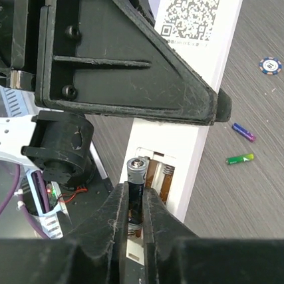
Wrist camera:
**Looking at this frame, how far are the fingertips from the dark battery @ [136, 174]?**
0.6 inches

